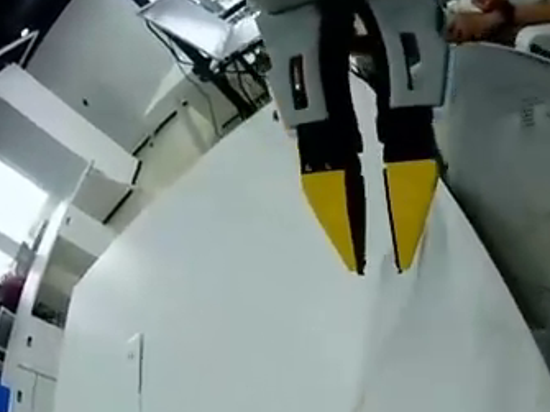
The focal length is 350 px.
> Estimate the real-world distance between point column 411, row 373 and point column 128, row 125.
Looks like 5.07 m.
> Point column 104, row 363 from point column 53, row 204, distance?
It comes to 4.21 m.
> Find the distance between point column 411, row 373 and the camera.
Around 0.27 m.
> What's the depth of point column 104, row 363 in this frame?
0.68 m from the camera.
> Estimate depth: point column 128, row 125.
About 4.62 m.
